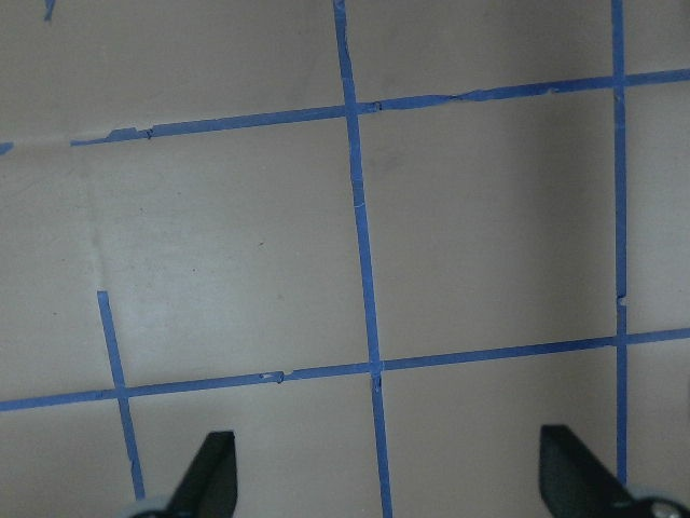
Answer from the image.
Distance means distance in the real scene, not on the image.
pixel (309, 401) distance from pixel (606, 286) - 0.306 meters
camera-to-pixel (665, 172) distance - 0.457 meters
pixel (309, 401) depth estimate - 0.489 meters
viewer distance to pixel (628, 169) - 0.456 meters
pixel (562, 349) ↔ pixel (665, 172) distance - 0.190 meters
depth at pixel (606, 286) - 0.475 meters
